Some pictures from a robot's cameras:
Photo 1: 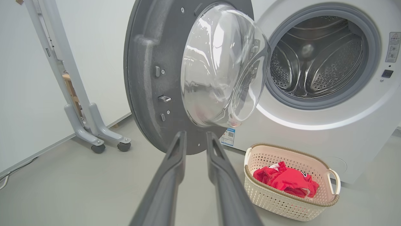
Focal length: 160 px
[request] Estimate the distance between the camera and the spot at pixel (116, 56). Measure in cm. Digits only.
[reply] 82.3
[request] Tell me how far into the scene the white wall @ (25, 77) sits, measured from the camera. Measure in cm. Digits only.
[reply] 57.0
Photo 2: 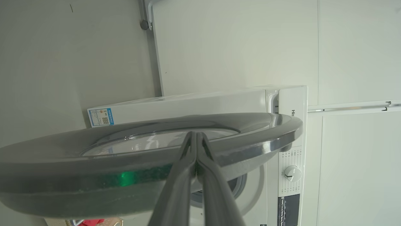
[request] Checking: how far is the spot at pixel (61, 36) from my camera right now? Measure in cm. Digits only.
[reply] 55.6
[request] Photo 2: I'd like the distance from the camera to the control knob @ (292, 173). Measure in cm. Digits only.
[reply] 45.1
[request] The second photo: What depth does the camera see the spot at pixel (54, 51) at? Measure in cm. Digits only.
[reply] 52.7
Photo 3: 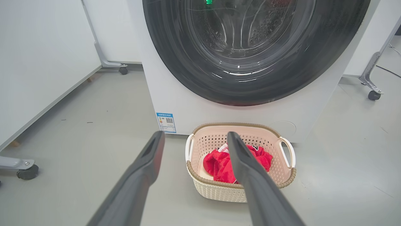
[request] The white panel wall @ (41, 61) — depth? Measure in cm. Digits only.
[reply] 72.4
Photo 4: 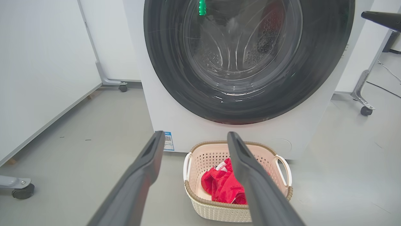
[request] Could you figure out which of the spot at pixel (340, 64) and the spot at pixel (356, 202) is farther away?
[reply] spot at pixel (356, 202)
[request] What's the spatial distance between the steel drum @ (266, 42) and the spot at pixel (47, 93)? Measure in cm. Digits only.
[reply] 104.4
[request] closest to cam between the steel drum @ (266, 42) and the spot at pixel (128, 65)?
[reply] steel drum @ (266, 42)
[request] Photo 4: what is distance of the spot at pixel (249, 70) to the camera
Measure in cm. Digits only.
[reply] 47.4
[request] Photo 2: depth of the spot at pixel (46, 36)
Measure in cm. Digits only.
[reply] 50.2
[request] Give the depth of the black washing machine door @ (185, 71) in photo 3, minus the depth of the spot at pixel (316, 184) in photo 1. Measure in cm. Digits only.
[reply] -11.4
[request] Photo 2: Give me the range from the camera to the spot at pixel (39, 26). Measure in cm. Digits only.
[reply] 48.1
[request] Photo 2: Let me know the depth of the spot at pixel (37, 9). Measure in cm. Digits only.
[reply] 47.2
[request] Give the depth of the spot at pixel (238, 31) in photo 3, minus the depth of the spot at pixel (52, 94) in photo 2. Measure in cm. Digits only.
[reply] -7.7
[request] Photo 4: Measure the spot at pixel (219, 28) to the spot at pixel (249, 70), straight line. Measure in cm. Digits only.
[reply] 14.8
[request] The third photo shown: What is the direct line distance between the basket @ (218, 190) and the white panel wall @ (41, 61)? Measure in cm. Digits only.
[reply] 99.5
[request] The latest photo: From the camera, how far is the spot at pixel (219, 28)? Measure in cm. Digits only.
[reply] 43.1
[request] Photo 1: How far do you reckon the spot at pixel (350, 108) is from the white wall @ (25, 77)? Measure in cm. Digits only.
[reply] 118.7
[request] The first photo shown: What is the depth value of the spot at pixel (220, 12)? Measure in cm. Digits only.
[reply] 29.0
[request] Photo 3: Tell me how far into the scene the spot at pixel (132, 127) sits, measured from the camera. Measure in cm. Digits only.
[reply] 74.6
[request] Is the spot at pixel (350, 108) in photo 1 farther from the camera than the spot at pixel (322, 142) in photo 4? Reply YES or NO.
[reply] NO.
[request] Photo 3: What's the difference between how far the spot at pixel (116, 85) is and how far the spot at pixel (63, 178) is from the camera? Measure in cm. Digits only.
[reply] 56.0
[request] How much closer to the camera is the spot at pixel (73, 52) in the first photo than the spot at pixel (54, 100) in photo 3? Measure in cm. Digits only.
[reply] 19.0
